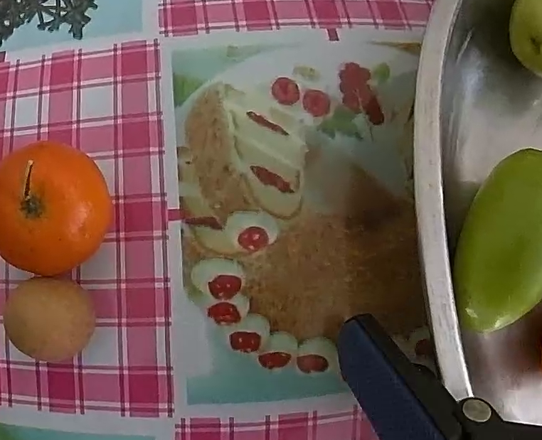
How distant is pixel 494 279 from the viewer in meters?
0.11

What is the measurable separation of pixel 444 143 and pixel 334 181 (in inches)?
1.52

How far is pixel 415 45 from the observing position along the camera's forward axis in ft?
0.49

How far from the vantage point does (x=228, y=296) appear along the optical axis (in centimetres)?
12.9

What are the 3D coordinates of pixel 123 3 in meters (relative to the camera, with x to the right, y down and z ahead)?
(-0.052, -0.082, 0.142)

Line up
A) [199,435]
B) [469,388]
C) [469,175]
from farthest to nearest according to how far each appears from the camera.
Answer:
[469,175], [199,435], [469,388]

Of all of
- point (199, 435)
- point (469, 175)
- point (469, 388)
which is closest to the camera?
point (469, 388)

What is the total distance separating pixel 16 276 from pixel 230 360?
0.240 feet

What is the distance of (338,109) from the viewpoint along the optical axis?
14.2 cm

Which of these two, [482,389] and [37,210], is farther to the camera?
[482,389]

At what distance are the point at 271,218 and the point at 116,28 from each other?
8.8 cm

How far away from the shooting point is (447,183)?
0.14 metres

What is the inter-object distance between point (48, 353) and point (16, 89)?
0.311 ft

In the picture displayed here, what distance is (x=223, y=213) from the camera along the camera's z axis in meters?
0.13

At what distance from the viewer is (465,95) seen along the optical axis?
141 millimetres

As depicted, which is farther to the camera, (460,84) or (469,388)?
(460,84)

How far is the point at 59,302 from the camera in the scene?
0.341 feet

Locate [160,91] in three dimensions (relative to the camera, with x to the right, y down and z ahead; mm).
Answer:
(-36, -43, 137)

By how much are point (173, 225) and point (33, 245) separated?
1.73 inches

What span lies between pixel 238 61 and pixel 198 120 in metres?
0.03

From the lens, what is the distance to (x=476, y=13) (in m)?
0.13

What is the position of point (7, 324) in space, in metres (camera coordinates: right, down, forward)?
(-0.071, 0.031, 0.102)

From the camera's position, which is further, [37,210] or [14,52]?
[14,52]
